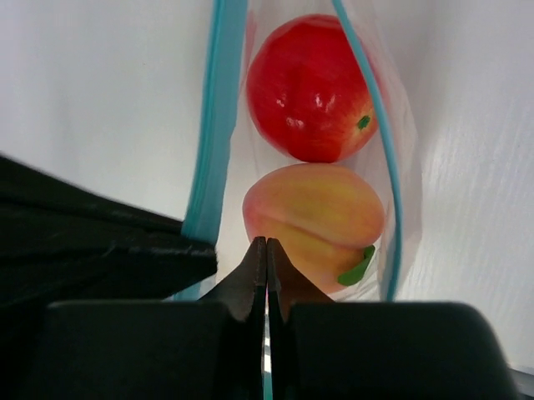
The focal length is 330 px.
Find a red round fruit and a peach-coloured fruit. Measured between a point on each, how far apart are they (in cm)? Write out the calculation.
Red round fruit: at (310, 87), depth ≈ 16.2 cm
Peach-coloured fruit: at (315, 220), depth ≈ 16.0 cm
Difference across the image ≈ 6.6 cm
Depth difference = 16.2 - 16.0 = 0.2 cm
Straight-line distance = √(difference across the image² + depth difference²) = √(6.6² + 0.2²) = 6.6 cm
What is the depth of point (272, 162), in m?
0.26
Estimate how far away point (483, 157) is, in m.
0.20
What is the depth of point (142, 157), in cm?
30.7
